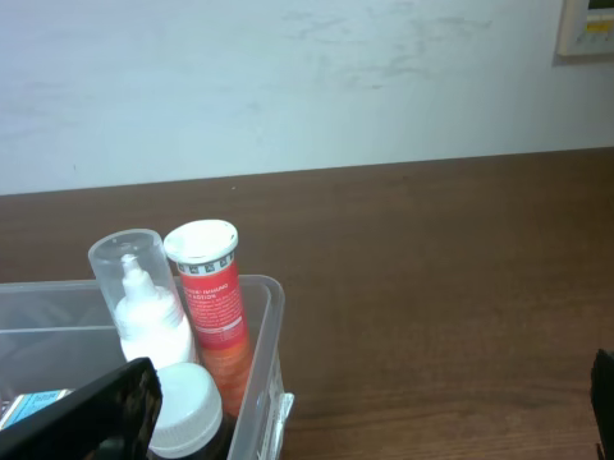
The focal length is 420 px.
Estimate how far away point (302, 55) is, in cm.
53.9
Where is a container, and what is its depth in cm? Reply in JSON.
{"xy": [127, 256], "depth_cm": 18.3}
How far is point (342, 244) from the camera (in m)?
0.446
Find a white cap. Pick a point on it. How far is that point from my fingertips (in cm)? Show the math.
Where the fingertips would meet: at (357, 380), depth ~ 9.5 cm
White cap: at (201, 242), depth ~ 19.9 cm
Ahead = object depth - fingertip depth = 19.9 - 9.5 = 10.4 cm
Right of the fingertips ~ -7.5 cm
Down from the fingertips ~ -2.8 cm
Distance = sqrt(ahead**2 + right**2 + down**2) = sqrt(10.4**2 + (-7.5)**2 + (-2.8)**2) = 13.1 cm
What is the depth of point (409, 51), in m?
0.543
